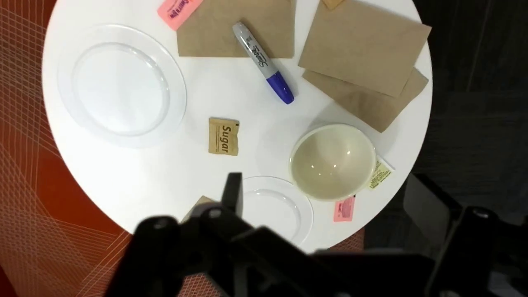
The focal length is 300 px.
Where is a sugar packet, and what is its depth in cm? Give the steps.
Position in the image: (224, 136)
Edges: (208, 136), (237, 137)
Span in the image = √((237 − 208)² + (137 − 136)²) = 29 px
Real span ≈ 4.6 cm
Distance from the camera = focal length × real span ÷ span in the image = 300 × 4.6 ÷ 29 = 47.6 cm
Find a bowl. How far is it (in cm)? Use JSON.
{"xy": [333, 163], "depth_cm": 51.5}
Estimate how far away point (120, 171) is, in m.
0.53
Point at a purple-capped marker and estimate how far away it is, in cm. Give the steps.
Position in the image: (264, 62)
Edges: (236, 23), (291, 102)
Span in the image = √((291 − 236)² + (102 − 23)²) = 96 px
Real span ≈ 13.7 cm
Distance from the camera = focal length × real span ÷ span in the image = 300 × 13.7 ÷ 96 = 42.8 cm
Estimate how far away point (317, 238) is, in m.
0.61
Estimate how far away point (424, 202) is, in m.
0.14
